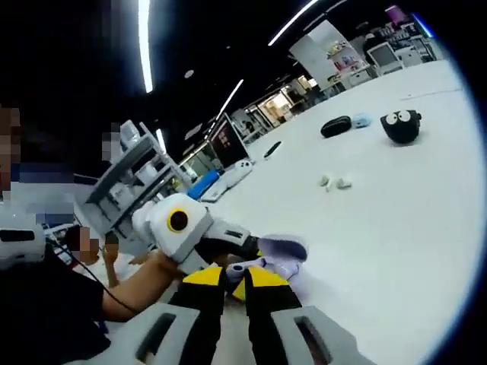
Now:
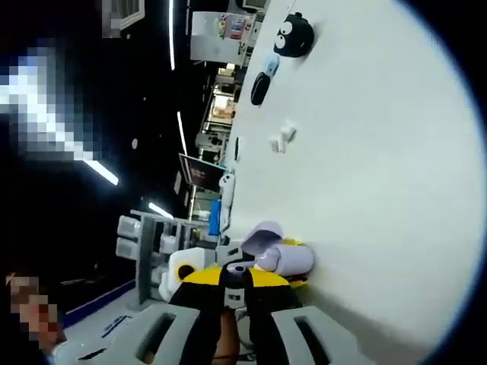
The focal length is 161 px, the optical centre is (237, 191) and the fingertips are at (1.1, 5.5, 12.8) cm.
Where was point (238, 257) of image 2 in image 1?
[238, 242]
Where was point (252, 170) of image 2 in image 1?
[280, 179]
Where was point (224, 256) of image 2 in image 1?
[222, 233]
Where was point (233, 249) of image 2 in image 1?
[232, 231]
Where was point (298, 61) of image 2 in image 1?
[391, 142]
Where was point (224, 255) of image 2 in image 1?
[221, 231]
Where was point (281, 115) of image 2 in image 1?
[344, 164]
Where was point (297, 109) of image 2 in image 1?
[364, 171]
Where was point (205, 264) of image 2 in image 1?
[198, 224]
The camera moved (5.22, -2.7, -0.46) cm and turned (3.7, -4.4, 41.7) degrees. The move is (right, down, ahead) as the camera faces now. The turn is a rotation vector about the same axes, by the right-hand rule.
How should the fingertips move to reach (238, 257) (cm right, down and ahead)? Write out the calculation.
In image 1: (238, 242)
Lens distortion: small
Corrected for the turn = (238, 242) rotated by (-3.7, 4.4, -41.7) degrees = (288, 235)
Shift in x = 288 - 238 = 50 px
Pixels from centre = 288 - 237 = 51 px
Depth = (focal length · move right - pixels from centre · move ahead) / shift = (161 · 5.22 - 51 · (-0.46)) / 50 = (840.42 - (-23.46)) / 50 = 863.88 / 50 = 17.3 cm
Right of the camera ≈ 0.1 cm
Down from the camera ≈ 7.5 cm
Offset = (right, down, depth) - fingertips = (0.1, 7.5, 17.3) - (1.1, 5.5, 12.8) = (-1.0, 2.0, 4.5) cm
Between the fingers? no
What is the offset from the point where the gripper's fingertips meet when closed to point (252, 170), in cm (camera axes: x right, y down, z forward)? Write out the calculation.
In image 1: (280, 179)
Lens distortion: small
Corrected for the turn = (280, 179) rotated by (-3.7, 4.4, -41.7) degrees = (276, 158)
Shift in x = 276 - 252 = 24 px
Pixels from centre = 276 - 237 = 39 px
Depth = (focal length · move right - pixels from centre · move ahead) / shift = (161 · 5.22 - 39 · (-0.46)) / 24 = (840.42 - (-17.94)) / 24 = 858.36 / 24 = 35.8 cm
Right of the camera ≈ 3.2 cm
Down from the camera ≈ -4.8 cm
Offset = (right, down, depth) - fingertips = (3.2, -4.8, 35.8) - (1.1, 5.5, 12.8) = (2.1, -10.3, 23.0) cm
Between the fingers? no
